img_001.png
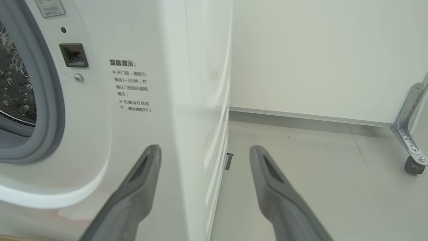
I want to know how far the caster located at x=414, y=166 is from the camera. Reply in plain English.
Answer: Looks like 72.0 cm.
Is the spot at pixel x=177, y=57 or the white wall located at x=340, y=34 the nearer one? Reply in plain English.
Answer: The spot at pixel x=177, y=57 is the nearer one.
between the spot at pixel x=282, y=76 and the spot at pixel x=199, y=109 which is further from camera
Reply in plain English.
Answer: The spot at pixel x=282, y=76 is the more distant one.
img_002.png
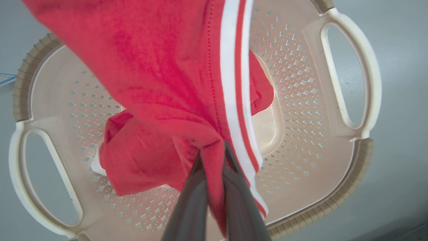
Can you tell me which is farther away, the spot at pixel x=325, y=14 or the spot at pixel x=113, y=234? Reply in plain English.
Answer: The spot at pixel x=113, y=234, I'd say.
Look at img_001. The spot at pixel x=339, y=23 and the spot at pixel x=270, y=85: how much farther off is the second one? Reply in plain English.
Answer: That's about 12.6 cm.
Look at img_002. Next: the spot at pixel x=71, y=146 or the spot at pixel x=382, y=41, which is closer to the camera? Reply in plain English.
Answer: Looks like the spot at pixel x=71, y=146.
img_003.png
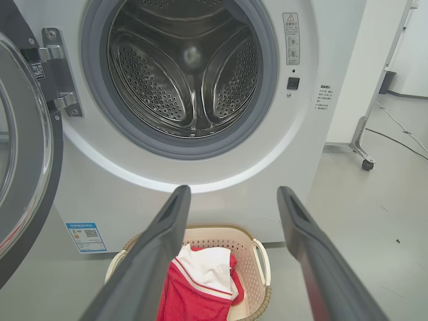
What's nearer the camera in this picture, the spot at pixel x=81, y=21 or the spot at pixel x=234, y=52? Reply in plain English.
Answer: The spot at pixel x=81, y=21 is the nearer one.
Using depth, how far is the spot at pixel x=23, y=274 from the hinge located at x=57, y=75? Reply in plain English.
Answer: Somewhere around 43.6 cm.
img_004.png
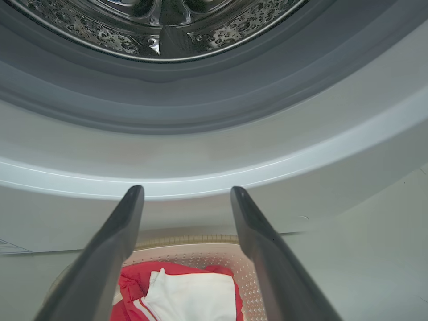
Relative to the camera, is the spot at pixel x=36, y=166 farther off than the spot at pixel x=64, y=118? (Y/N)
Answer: Y.
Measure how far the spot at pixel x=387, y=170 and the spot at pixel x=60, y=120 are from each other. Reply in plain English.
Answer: I get 29.7 cm.
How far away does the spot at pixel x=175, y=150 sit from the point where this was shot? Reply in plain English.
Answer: I'd say 18.5 cm.
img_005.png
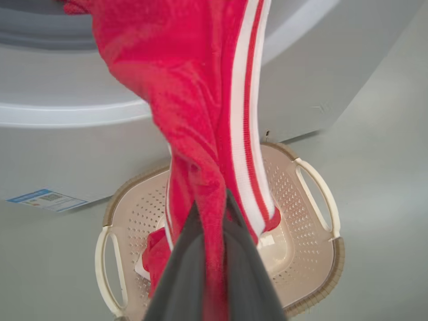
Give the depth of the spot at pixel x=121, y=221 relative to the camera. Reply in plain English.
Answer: The depth is 31.1 cm.
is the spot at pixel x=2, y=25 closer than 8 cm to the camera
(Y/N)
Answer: N.
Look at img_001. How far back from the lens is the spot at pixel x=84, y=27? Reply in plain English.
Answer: 17.3 cm or so.
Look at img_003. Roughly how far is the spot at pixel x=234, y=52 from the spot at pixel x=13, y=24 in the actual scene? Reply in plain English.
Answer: They're about 52.4 cm apart.
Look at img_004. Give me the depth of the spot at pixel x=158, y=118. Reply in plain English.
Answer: Depth: 15.8 cm.
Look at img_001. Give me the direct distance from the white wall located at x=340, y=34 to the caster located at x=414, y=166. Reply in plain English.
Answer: About 46.7 cm, straight-line.
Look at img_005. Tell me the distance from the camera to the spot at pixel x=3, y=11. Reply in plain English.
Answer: Roughly 14.5 cm.
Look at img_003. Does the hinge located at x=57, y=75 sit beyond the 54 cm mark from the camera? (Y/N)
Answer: N.
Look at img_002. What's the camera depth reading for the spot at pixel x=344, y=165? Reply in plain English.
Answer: Its depth is about 16.6 cm.
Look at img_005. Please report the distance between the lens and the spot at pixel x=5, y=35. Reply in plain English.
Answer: Its depth is about 16.0 cm.
